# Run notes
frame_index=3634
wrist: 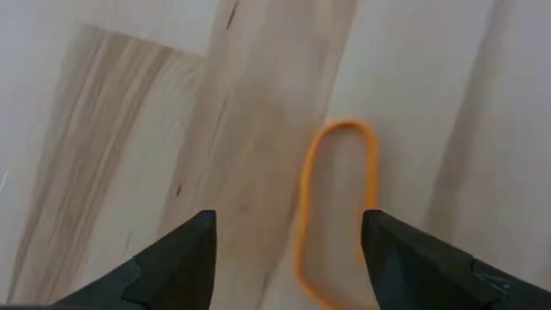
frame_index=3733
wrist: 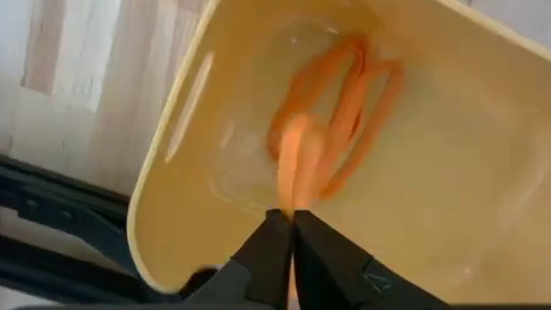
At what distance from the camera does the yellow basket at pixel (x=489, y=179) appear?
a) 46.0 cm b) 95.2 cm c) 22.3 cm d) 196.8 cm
c
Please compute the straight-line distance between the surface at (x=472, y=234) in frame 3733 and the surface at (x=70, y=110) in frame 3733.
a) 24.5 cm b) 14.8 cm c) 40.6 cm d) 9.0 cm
a
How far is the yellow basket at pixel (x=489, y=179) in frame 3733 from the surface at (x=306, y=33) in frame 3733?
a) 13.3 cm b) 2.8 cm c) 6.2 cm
a
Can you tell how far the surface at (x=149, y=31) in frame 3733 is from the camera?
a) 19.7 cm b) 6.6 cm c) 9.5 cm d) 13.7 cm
a
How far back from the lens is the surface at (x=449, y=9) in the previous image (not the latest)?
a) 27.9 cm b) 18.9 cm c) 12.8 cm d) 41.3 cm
c
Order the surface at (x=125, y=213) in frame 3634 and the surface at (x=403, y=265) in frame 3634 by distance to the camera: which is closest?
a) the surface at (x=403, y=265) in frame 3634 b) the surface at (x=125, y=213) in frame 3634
a
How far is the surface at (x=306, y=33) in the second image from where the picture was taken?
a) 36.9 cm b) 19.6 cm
b
